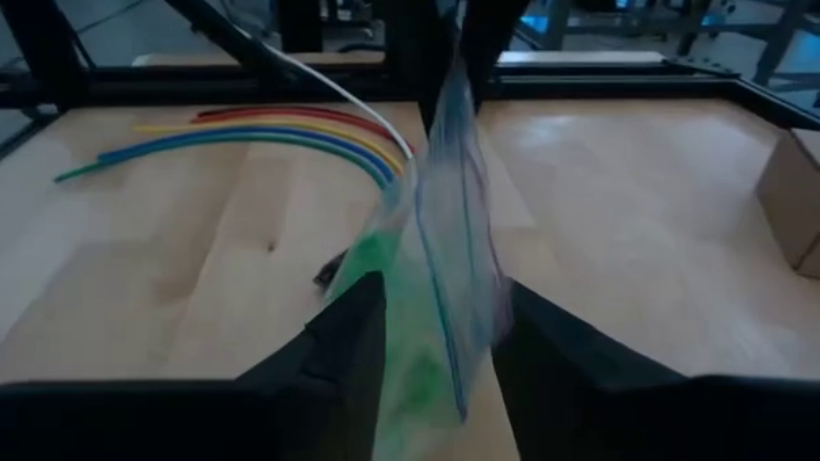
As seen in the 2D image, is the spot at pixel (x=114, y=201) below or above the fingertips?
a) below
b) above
b) above
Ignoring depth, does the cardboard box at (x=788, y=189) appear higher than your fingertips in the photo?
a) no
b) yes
b) yes
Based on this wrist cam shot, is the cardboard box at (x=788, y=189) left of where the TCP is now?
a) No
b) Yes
a) No
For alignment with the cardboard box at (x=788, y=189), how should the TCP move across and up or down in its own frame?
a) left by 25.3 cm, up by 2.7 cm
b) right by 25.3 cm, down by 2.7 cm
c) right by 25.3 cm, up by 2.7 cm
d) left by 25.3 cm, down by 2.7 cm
b) right by 25.3 cm, down by 2.7 cm
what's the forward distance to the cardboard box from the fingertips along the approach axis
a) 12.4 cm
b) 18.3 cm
b) 18.3 cm
